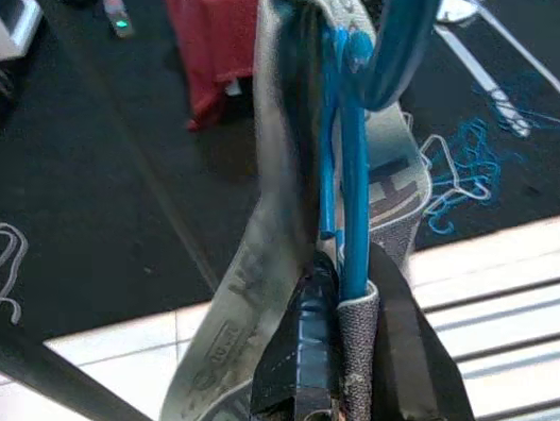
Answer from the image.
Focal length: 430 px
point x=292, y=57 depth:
12.1 centimetres
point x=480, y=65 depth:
141.2 centimetres
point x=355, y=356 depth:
6.9 centimetres
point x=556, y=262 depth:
98.0 centimetres
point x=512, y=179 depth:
112.0 centimetres
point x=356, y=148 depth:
7.0 centimetres
